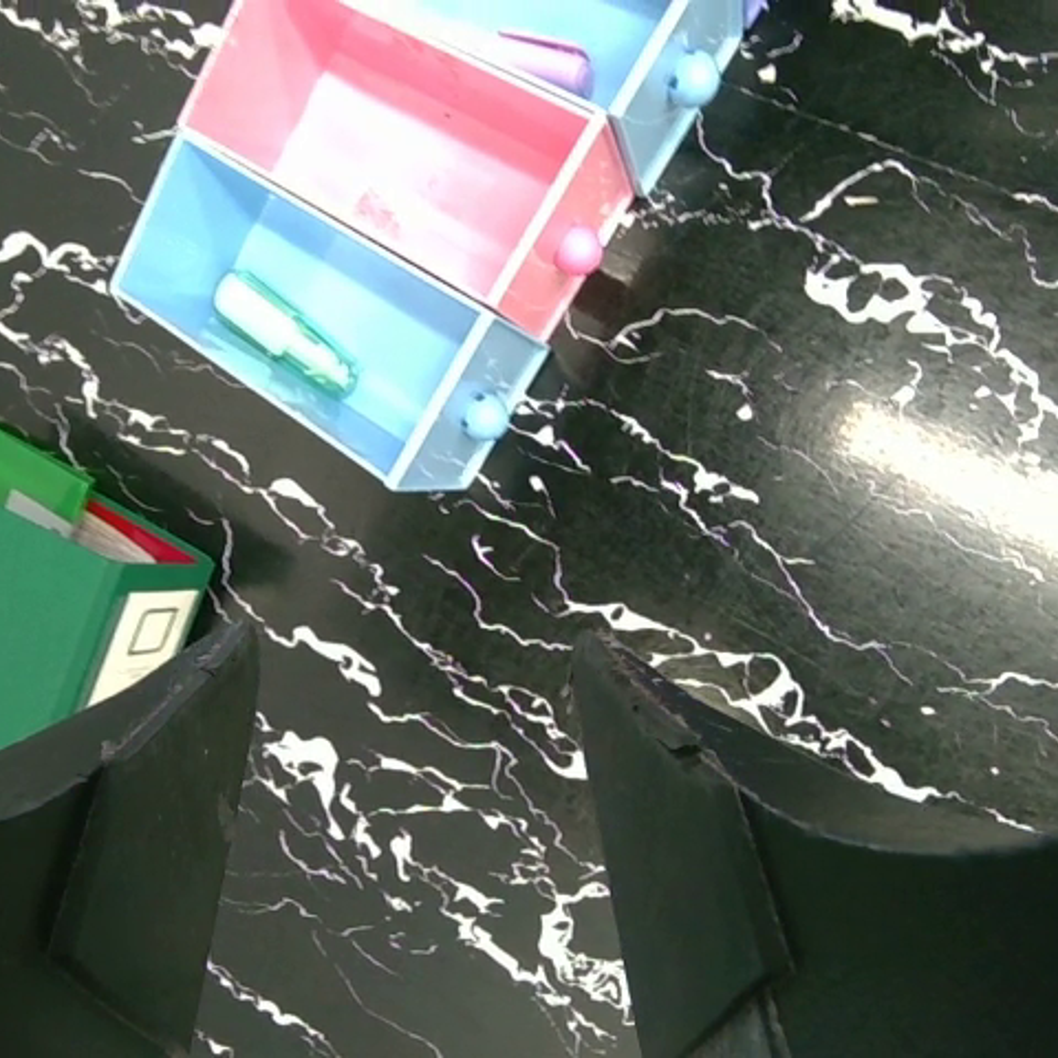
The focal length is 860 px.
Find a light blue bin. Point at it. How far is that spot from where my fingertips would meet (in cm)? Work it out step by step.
Where the fingertips would meet: at (415, 648), depth ≈ 14.9 cm
Light blue bin: at (314, 263), depth ≈ 41.3 cm
Forward = object depth - fingertip depth = 41.3 - 14.9 = 26.4 cm
Right of the fingertips ≈ -5.2 cm
Down from the fingertips ≈ -15.1 cm
Distance = √(forward² + right² + down²) = √(26.4² + (-5.2)² + (-15.1)²) = 30.9 cm
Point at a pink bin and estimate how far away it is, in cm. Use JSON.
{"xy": [490, 177], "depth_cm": 38.0}
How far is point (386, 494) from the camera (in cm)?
40.5
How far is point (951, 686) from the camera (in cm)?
32.0
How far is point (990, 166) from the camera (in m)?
0.315
